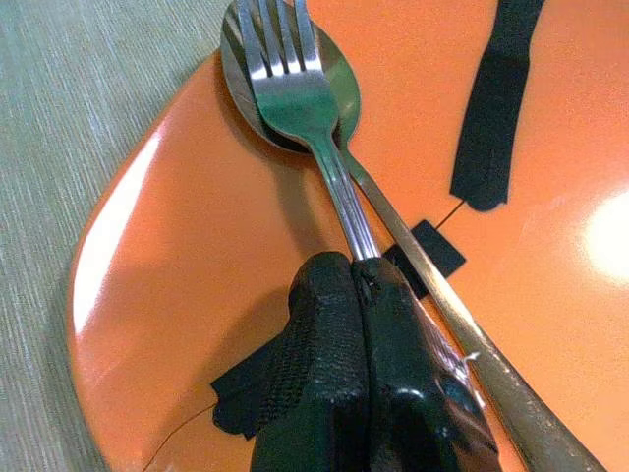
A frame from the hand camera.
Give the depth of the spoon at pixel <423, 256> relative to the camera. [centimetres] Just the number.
11.7
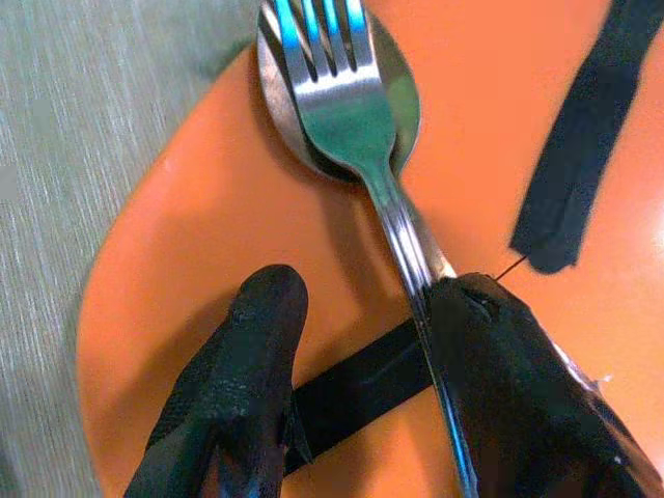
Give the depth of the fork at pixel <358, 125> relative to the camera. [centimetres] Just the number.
11.3
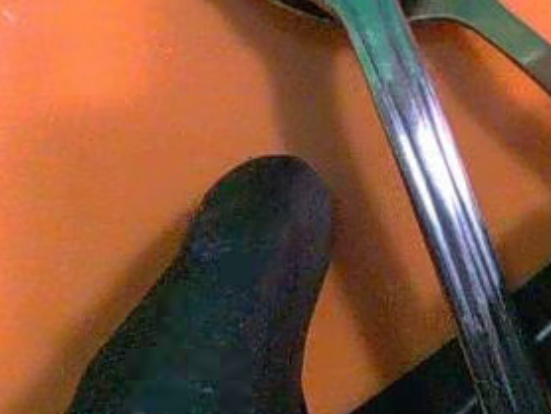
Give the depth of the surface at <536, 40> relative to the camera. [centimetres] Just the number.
10.3
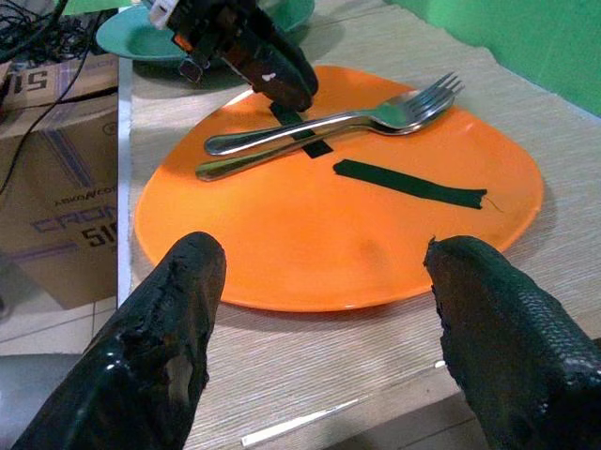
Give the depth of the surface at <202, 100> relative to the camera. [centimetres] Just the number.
33.7
